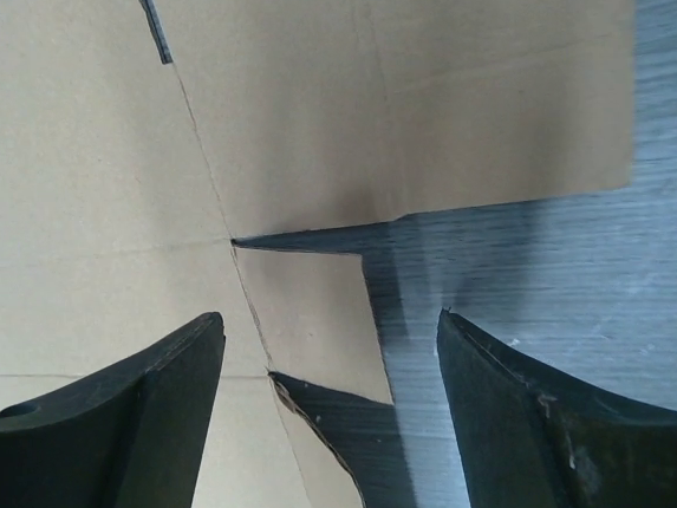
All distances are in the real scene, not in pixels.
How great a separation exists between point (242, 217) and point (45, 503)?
4.47 inches

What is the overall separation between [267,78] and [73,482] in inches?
4.57

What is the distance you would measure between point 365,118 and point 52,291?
16.7 centimetres

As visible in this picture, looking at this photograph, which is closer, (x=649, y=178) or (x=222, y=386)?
(x=649, y=178)

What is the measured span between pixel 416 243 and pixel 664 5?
0.084 meters

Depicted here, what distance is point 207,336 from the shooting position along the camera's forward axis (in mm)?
131

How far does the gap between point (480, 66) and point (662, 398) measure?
0.118m

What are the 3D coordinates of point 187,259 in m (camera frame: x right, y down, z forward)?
(-0.059, 0.002, 0.179)

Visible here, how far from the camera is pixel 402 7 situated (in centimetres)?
12.3

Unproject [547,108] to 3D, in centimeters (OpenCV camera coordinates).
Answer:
(5.5, -3.8, 12.2)

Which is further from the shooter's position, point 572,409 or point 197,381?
point 197,381

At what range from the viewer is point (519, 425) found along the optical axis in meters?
0.083

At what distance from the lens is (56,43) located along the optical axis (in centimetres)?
15.7

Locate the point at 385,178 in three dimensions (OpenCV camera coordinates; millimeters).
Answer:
(14, -23, 143)

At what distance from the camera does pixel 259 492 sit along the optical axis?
0.227 m

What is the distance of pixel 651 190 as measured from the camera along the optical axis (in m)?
0.123

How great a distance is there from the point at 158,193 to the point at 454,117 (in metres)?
0.107

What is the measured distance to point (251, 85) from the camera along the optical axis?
0.143 m

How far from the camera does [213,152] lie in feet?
0.514

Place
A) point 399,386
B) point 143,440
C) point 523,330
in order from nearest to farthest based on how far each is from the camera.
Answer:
point 143,440, point 523,330, point 399,386

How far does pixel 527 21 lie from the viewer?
0.381ft

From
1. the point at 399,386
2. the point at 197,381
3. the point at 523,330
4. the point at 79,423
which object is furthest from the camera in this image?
the point at 399,386

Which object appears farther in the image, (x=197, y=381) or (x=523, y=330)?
(x=523, y=330)
